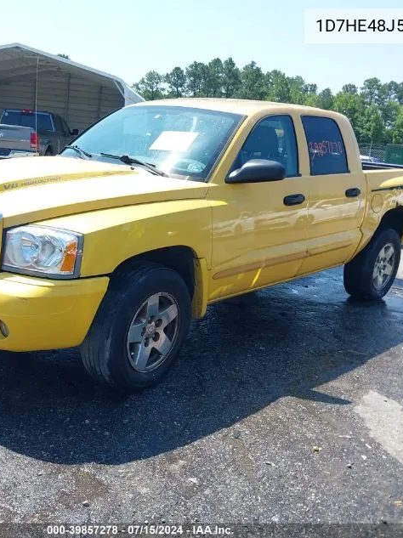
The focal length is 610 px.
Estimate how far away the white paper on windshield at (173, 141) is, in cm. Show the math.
Edge pixels: (149, 148), (198, 133)
Actual size: about 38.5 cm
Size in pixels = sqrt((198 - 149)^2 + (148 - 133)^2) = 51 px
Depth = focal length * actual size / size in pixels = 610 * 38.5 / 51 = 460.5 cm
